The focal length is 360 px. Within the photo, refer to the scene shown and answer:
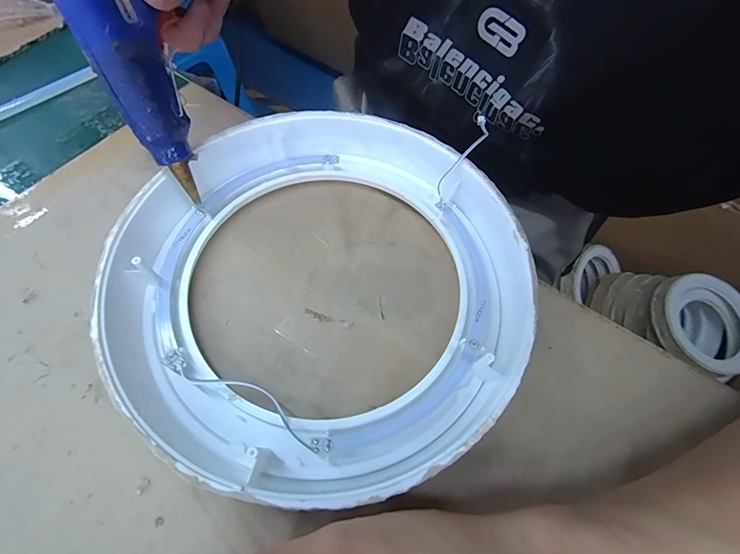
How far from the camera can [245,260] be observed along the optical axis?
217mm

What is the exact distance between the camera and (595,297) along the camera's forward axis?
88.4 centimetres

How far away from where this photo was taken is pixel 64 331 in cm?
19.1

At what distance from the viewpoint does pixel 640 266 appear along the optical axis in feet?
3.010

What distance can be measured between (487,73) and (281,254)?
0.746 feet

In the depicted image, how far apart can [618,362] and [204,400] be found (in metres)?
0.226

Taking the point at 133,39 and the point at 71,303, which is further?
the point at 71,303

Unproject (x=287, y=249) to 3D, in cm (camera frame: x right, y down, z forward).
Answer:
(-5.2, -1.7, 22.2)

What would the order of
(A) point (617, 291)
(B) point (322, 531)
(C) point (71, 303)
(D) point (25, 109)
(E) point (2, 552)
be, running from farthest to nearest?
(A) point (617, 291) > (D) point (25, 109) > (C) point (71, 303) > (E) point (2, 552) > (B) point (322, 531)

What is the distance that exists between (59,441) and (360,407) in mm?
142

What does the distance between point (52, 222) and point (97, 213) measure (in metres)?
0.025

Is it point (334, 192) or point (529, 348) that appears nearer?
point (529, 348)

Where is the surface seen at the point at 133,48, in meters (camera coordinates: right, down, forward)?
(-0.109, -0.106, 0.164)

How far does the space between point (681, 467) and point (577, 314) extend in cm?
8.5

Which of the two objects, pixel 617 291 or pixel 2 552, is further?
pixel 617 291

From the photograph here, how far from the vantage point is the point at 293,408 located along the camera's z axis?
0.585 ft

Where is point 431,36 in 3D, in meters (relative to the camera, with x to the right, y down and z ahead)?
(0.052, -0.204, 0.301)

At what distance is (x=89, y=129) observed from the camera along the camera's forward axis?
0.850 feet

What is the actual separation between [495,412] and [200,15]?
0.262 m

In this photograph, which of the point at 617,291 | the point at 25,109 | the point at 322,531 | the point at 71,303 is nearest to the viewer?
the point at 322,531

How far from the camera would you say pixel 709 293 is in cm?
79.9

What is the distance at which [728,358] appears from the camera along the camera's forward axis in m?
0.768

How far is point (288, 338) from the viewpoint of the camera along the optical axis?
7.74 inches
